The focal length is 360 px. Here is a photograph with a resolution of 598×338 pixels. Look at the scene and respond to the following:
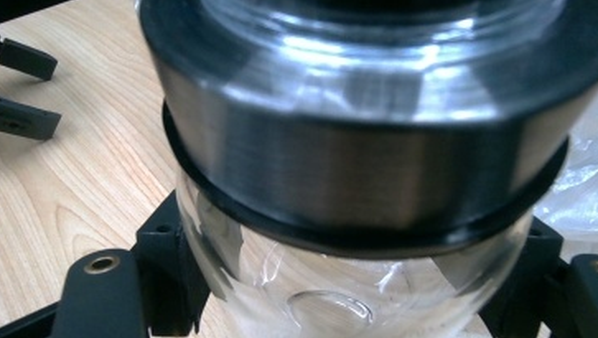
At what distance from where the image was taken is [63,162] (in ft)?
0.855

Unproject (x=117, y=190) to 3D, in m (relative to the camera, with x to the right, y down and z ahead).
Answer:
(-0.122, 0.014, 0.241)

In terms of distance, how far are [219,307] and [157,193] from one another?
9.2cm

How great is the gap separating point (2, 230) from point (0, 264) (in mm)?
27

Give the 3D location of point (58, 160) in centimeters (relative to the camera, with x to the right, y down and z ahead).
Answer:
(-17.7, -0.6, 26.2)

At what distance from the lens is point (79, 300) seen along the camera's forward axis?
2.26 inches

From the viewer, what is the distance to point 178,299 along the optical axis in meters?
0.075

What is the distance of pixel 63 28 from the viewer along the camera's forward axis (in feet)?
1.308

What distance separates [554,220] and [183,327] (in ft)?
0.440

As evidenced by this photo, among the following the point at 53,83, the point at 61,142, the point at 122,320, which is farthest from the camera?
the point at 53,83

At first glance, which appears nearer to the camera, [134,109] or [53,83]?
[134,109]

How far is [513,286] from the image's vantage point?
74 millimetres

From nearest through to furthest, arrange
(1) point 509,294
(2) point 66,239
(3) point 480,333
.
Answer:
(1) point 509,294 < (3) point 480,333 < (2) point 66,239

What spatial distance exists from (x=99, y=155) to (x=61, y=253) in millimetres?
80

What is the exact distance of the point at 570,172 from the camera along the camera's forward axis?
0.126 meters

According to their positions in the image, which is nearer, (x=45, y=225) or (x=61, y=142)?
(x=45, y=225)

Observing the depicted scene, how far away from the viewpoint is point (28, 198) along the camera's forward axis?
240 millimetres

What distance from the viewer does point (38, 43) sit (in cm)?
37.8

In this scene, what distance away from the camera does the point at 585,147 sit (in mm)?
134

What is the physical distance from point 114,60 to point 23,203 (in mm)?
174

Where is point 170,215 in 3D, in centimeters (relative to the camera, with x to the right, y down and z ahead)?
(-2.8, 1.0, 7.9)
